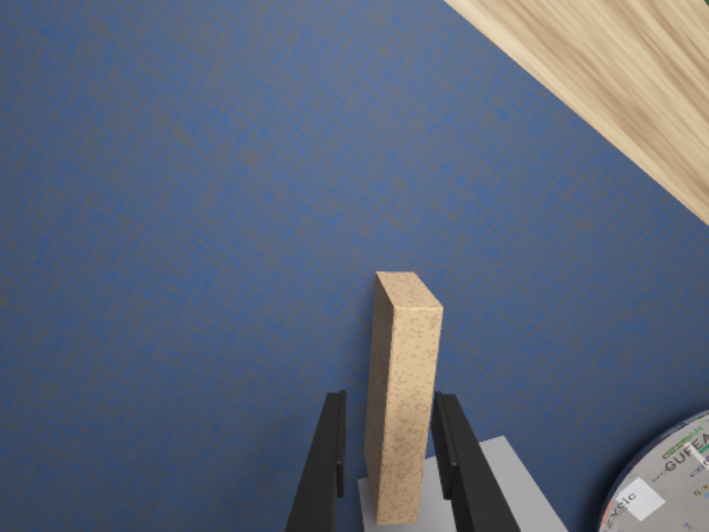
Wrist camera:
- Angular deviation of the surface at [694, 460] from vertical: 90 degrees
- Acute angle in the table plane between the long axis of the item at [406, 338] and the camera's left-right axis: 87 degrees
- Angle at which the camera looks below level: 72 degrees
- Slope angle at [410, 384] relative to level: 0 degrees
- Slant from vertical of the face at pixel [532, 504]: 0 degrees
